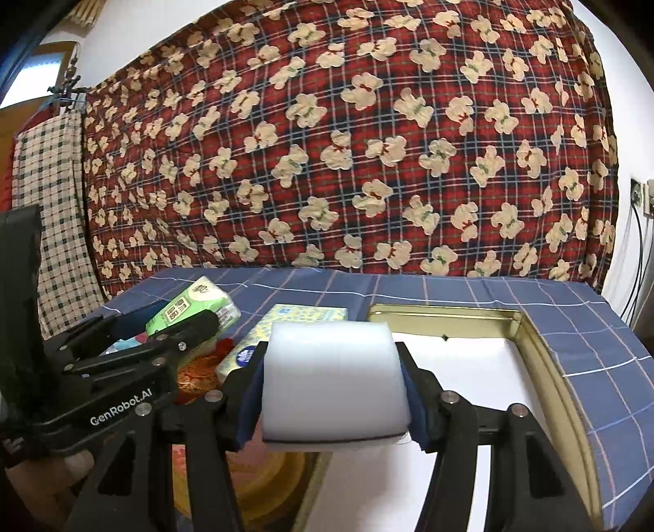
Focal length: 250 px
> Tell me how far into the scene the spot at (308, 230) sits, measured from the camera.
approximately 49.9 centimeters
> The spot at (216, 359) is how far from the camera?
approximately 24.9 centimeters
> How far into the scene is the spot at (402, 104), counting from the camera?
approximately 35.2 centimeters
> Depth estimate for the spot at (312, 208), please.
approximately 47.5 centimeters
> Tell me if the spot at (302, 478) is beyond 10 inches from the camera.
no
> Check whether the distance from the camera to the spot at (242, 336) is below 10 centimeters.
no
